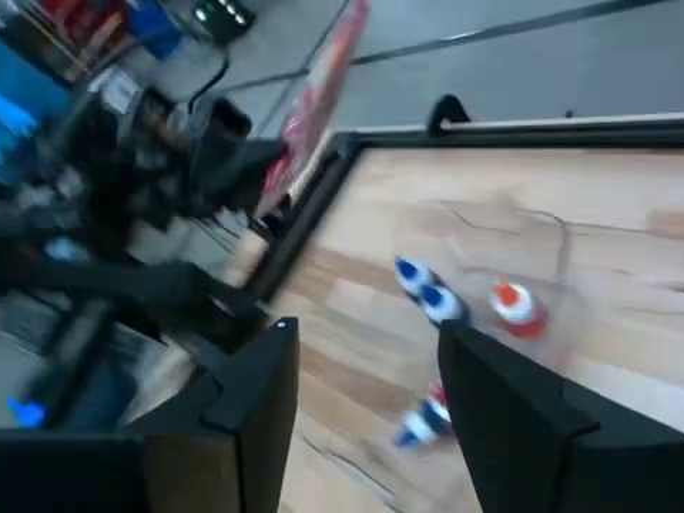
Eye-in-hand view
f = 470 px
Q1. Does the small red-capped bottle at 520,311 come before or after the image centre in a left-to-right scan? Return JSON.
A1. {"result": "after"}

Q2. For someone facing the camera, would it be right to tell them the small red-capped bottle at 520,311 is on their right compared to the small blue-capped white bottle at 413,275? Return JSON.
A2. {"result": "no"}

